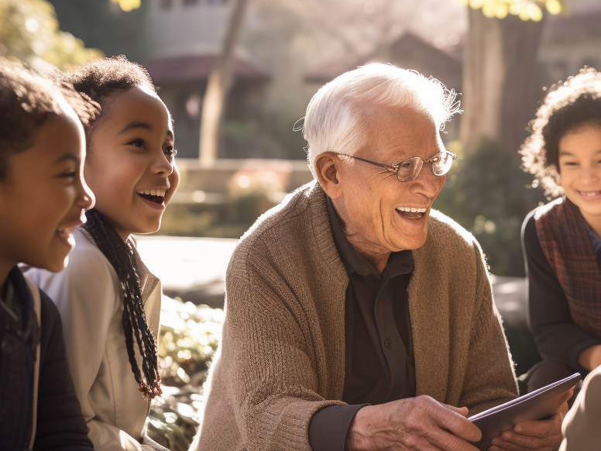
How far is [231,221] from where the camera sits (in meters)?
17.3

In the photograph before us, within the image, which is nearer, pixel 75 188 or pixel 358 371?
pixel 75 188

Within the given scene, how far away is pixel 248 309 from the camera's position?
2466mm

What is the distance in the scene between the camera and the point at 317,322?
8.26 feet

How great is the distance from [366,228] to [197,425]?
5.09 feet

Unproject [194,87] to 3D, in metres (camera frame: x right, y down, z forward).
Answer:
(-4.39, -5.73, 33.01)

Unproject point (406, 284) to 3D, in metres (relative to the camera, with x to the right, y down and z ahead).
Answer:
(0.38, 0.21, 2.73)

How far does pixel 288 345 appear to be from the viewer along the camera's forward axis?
2.41 m

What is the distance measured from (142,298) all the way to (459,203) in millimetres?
9185

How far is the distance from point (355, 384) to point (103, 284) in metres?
0.92

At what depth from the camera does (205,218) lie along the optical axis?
16742 millimetres

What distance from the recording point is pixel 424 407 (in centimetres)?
203

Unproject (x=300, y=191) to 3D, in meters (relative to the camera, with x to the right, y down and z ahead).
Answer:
(0.00, -0.13, 2.86)

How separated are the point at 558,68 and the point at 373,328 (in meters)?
29.9

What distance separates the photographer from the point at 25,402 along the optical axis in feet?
5.68

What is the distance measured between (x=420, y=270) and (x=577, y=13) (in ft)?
97.4

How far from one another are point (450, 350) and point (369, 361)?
0.32 meters

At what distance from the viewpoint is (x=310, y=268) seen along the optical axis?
2.63 meters

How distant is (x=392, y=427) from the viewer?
81.4 inches

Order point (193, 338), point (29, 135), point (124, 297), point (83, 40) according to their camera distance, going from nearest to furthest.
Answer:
point (29, 135)
point (124, 297)
point (193, 338)
point (83, 40)

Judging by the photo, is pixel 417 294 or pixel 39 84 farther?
pixel 417 294

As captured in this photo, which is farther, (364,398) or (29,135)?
(364,398)

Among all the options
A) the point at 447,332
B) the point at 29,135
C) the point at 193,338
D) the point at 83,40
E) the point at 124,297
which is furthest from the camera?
the point at 83,40
